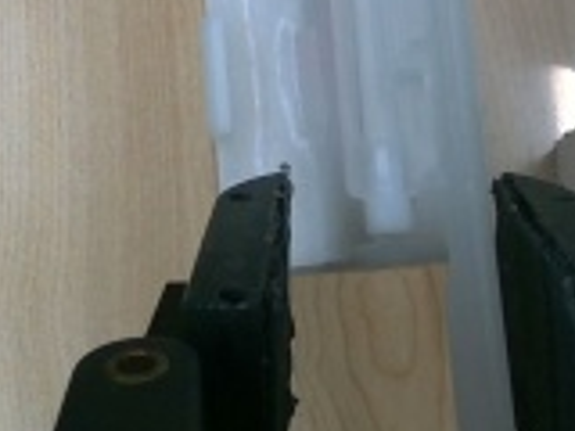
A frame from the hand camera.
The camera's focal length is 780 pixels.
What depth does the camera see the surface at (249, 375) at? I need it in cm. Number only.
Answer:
7.6
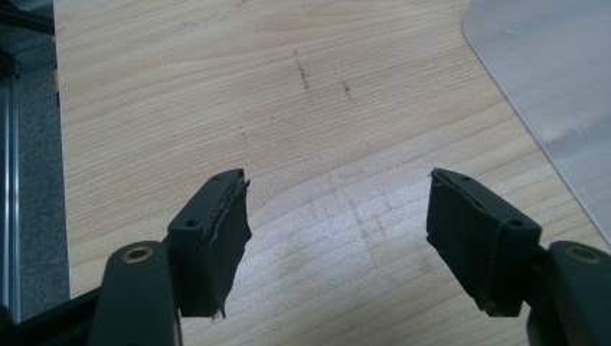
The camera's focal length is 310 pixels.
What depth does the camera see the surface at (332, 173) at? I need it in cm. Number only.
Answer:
16.3
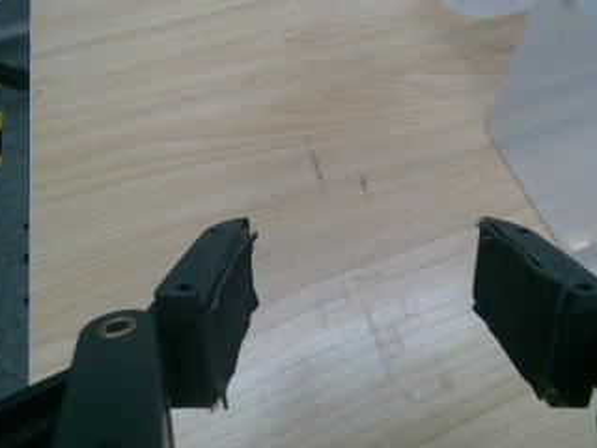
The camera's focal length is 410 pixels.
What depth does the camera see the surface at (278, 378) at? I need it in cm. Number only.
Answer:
17.1
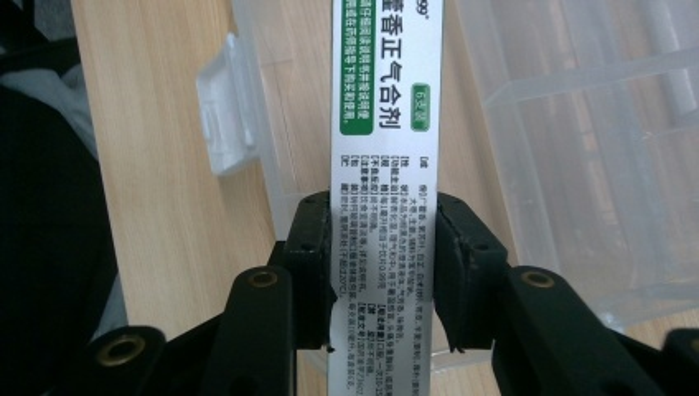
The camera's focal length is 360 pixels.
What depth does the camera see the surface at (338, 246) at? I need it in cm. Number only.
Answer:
9.3
